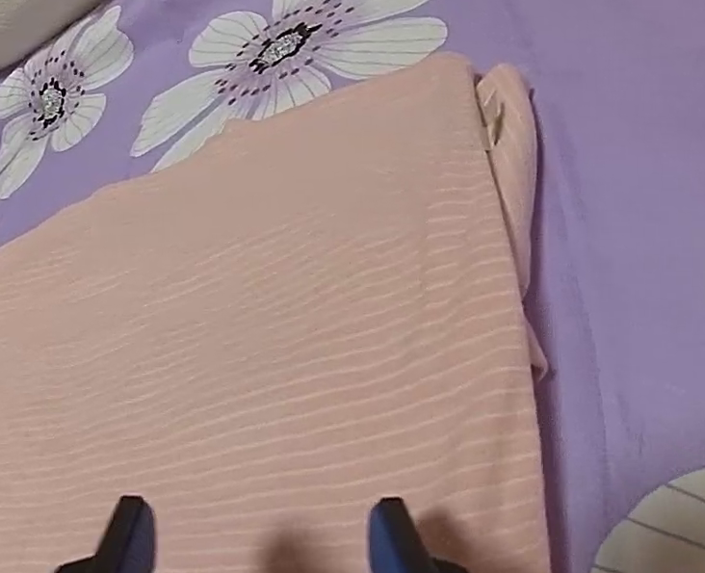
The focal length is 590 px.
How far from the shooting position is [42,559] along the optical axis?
18.8 cm

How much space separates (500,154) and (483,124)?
0.070 feet

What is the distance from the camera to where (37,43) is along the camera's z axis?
53.3 centimetres

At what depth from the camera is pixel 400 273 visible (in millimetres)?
180

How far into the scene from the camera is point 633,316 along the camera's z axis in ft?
0.536

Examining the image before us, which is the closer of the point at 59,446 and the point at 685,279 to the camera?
the point at 685,279

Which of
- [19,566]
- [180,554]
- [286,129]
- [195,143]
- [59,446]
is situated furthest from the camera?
[195,143]

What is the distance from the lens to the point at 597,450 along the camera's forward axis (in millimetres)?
145

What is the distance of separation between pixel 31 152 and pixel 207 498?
467mm

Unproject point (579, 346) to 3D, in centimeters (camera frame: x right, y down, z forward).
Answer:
(6.7, 1.6, 16.5)

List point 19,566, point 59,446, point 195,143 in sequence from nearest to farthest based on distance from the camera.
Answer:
1. point 19,566
2. point 59,446
3. point 195,143

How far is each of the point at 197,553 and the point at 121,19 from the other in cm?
48.2

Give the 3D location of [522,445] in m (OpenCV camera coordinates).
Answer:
(0.042, 0.037, 0.135)

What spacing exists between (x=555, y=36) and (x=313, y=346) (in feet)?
0.638

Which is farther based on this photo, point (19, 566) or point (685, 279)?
point (19, 566)

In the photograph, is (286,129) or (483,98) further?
(286,129)

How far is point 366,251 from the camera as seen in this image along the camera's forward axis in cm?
19.7

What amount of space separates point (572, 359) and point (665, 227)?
0.058 meters

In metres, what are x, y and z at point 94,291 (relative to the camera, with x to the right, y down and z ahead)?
(-0.130, 0.000, 0.283)

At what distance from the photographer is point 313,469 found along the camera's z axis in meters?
0.162

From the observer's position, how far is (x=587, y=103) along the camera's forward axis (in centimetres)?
22.2

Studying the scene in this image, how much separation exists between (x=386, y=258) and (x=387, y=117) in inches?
3.41

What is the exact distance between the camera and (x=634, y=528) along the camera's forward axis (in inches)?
5.06
